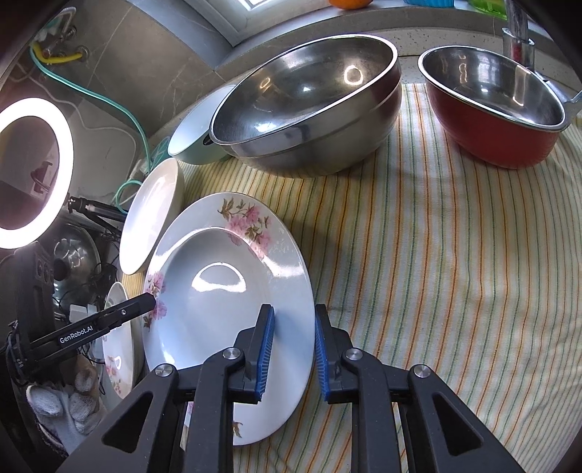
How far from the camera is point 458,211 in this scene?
10.9cm

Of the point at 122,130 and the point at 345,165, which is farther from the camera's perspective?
the point at 122,130

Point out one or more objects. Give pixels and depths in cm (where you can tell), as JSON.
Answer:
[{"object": "ring light", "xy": [33, 171]}, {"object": "red bowl", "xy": [498, 116]}, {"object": "steel bowl", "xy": [309, 101], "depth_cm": 16.3}]

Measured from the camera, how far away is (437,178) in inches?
4.74

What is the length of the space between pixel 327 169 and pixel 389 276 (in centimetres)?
7.5

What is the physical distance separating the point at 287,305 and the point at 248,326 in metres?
0.05

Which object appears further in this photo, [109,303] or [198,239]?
[109,303]

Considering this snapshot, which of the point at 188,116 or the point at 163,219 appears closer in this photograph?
the point at 188,116

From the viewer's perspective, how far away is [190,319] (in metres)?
0.18

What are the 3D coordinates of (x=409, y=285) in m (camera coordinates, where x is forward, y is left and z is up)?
(0.114, -0.066, -0.018)

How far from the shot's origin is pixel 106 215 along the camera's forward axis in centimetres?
33.3

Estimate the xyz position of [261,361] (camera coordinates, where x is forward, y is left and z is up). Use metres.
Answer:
(0.079, 0.012, -0.042)

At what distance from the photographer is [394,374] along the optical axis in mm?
69

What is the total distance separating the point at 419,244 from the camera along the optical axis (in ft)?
0.38

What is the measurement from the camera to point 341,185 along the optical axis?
15.5 cm

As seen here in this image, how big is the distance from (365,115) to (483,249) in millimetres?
100

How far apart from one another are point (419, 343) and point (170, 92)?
0.58 metres

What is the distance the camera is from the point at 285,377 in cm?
10.8
